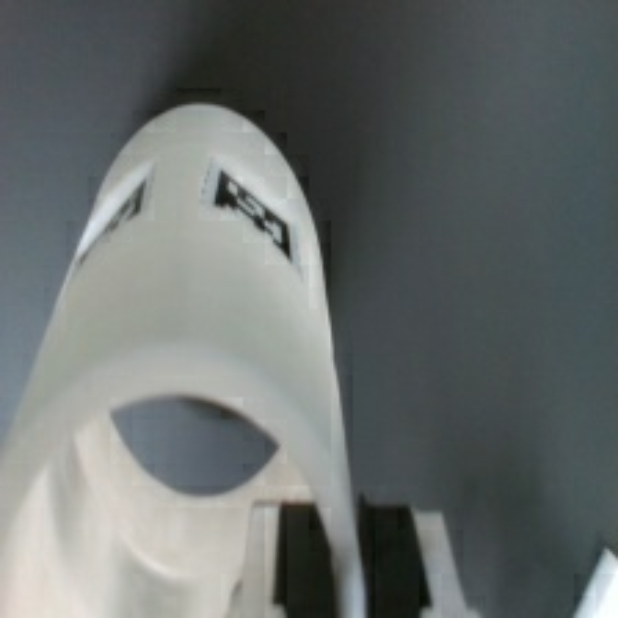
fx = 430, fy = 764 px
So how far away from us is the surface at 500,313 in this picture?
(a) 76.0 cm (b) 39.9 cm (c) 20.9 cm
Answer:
(c) 20.9 cm
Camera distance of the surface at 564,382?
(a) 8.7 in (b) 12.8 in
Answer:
(a) 8.7 in
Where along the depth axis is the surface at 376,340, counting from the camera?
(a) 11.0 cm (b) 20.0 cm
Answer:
(b) 20.0 cm
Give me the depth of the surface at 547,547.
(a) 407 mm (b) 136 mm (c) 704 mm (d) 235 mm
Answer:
(d) 235 mm
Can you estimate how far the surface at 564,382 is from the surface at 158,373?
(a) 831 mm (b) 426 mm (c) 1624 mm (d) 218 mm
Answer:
(d) 218 mm
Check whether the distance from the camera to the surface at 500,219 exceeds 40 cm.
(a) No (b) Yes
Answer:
(a) No
